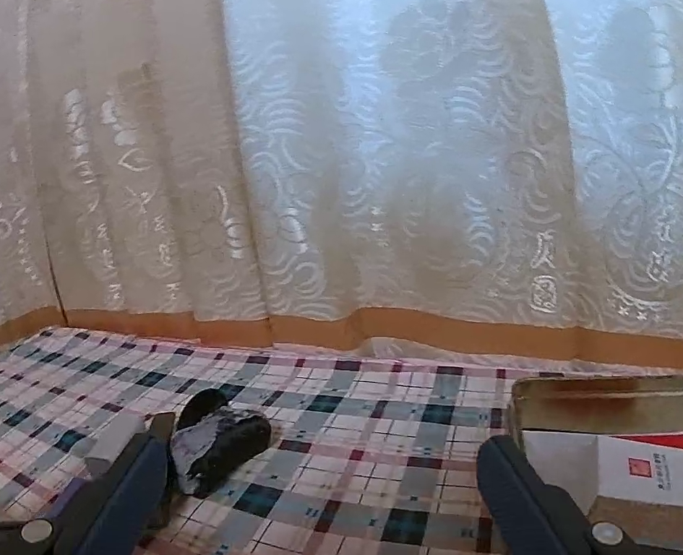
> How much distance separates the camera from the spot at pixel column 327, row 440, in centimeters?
27.6 centimeters
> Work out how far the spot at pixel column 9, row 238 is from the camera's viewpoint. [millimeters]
470 millimeters
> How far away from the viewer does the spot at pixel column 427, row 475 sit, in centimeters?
23.9 centimeters
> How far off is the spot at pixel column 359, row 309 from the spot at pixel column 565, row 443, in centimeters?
22.4 centimeters
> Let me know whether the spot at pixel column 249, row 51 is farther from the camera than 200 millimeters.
Yes
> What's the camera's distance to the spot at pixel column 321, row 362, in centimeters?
37.6 centimeters
